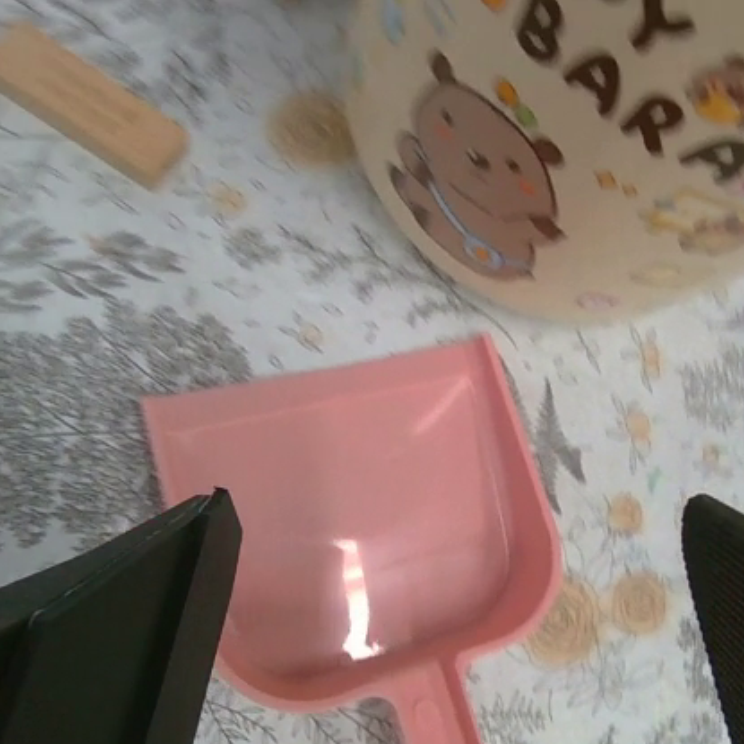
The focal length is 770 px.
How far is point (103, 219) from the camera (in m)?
0.301
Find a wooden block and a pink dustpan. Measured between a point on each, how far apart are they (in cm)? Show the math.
Wooden block: at (33, 70), depth ≈ 29.2 cm
Pink dustpan: at (364, 456), depth ≈ 31.5 cm
Offset across the image ≈ 19.4 cm
Depth offset = 31.5 − 29.2 = 2.3 cm
Straight-line distance = √(offset across the image² + depth offset²) = √(19.4² + 2.3²) = 19.5 cm
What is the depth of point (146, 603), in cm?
10.8
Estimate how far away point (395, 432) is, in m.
0.321
